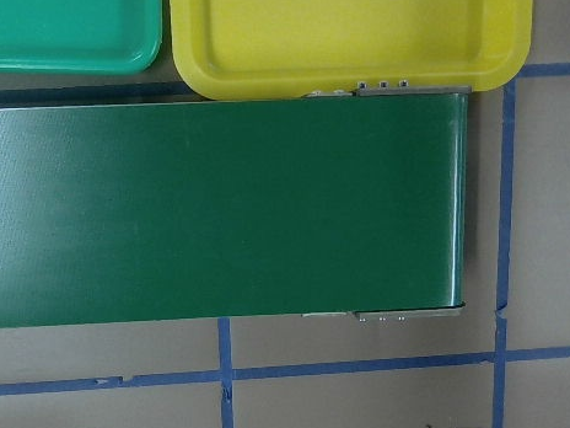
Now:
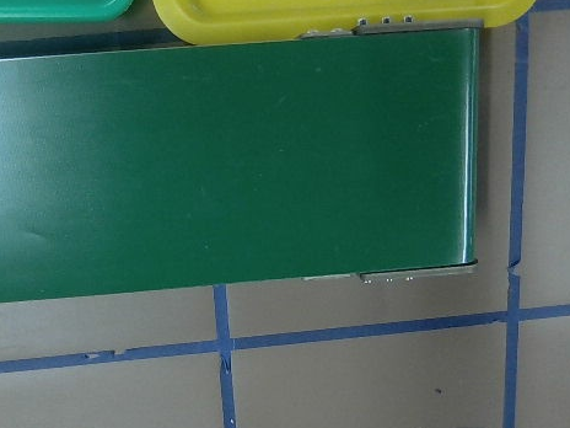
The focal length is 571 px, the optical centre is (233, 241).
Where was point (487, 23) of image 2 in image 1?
[475, 88]
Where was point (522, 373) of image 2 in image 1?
[508, 412]
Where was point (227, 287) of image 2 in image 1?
[231, 320]
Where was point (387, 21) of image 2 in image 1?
[384, 85]
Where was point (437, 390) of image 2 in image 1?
[428, 425]
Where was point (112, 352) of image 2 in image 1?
[120, 378]
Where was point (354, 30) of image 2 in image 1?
[354, 92]
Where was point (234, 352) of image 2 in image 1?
[235, 382]
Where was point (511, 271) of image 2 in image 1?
[498, 314]
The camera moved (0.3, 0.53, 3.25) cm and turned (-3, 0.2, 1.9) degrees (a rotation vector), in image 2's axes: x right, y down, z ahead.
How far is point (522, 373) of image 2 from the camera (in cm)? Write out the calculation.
In image 1: (508, 412)
Lens distortion: small
Corrected for the turn = (508, 412) rotated by (3, -0.2, -1.9) degrees = (507, 371)
Parallax in x = 507 - 522 = -15 px
Pixels from centre = 507 - 233 = 274 px
Depth = (focal length * move right - pixels from centre * move ahead) / parallax = (571 * 0.3 - 274 * 3.25) / (-15) = (171.3 - 890.5) / (-15) = -719.2 / (-15) = 47.9 cm
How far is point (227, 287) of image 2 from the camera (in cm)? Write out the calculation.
In image 1: (231, 320)
Lens distortion: small
Corrected for the turn = (231, 320) rotated by (3, -0.2, -1.9) degrees = (231, 290)
Parallax in x = 231 - 227 = 4 px, too small to triangulate
Depth ~ 44.9 cm
